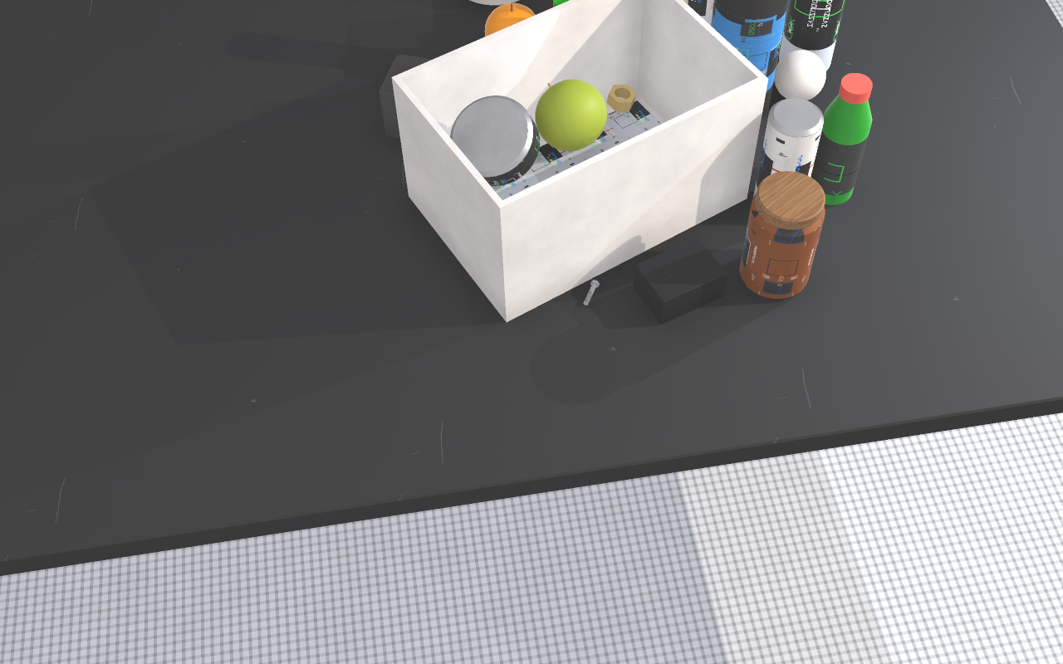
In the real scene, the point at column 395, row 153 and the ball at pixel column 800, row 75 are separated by 0.45 meters, point to point.
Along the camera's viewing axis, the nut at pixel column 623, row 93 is 1.31 meters out.
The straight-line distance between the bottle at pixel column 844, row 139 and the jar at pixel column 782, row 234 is 0.15 meters.
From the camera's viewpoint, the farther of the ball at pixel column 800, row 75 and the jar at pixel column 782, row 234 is the ball.
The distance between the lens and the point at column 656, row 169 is 1.20 meters.
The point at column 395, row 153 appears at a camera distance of 1.38 meters.
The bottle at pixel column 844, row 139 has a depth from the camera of 1.25 meters.
